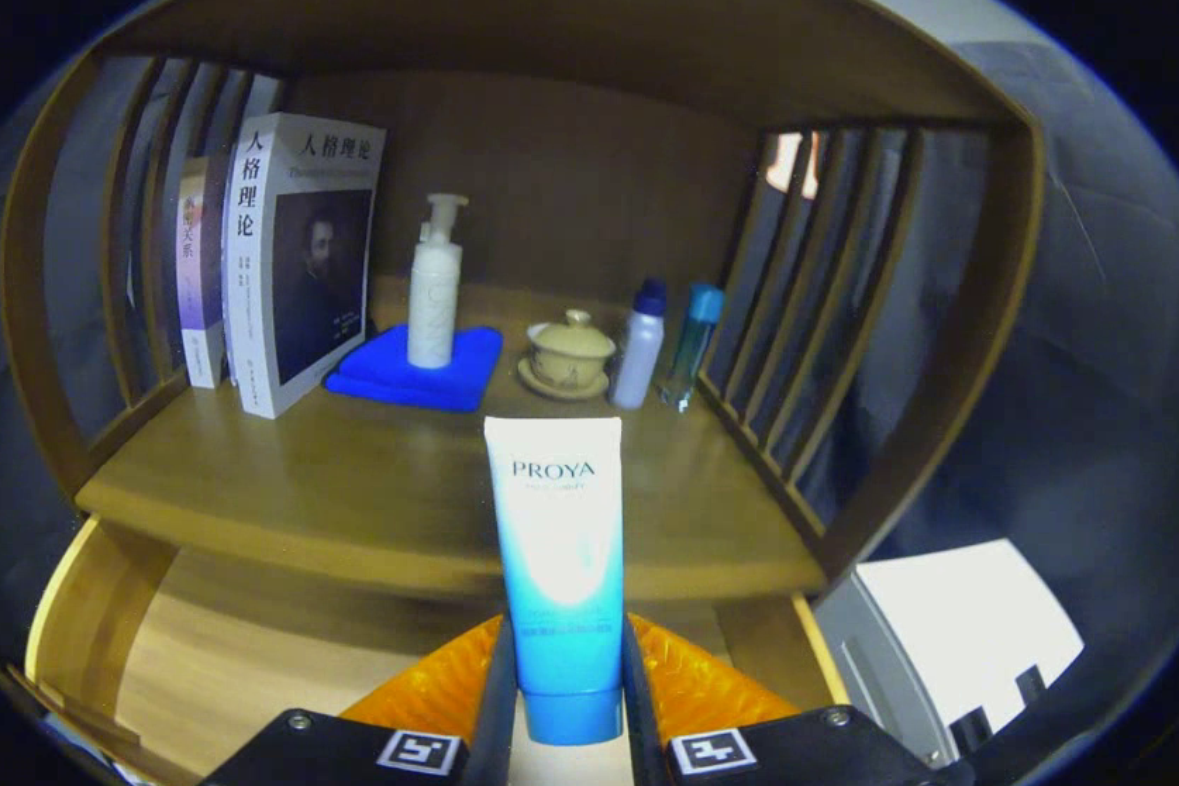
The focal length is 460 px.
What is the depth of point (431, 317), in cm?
37.8
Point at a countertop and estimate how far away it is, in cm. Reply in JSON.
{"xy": [328, 495], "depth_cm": 26.0}
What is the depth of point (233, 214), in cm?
21.8
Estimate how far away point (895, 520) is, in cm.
22.0
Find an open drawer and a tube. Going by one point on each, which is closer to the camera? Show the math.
Open drawer: pixel (217, 647), depth ≈ 22.8 cm
Tube: pixel (557, 562), depth ≈ 12.4 cm
Depths: 12.4 < 22.8
Answer: tube
